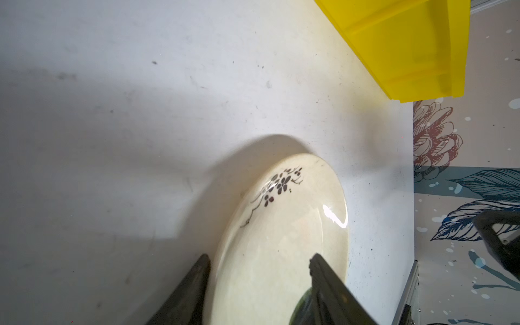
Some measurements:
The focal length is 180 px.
How far ahead of your fingertips is the dish at 282,225, counting only the way the gripper faces?
A) 3.5 cm B) 0.7 cm C) 2.1 cm D) 1.2 cm
A)
left or right for the dish at 282,225
A) right B) left
A)
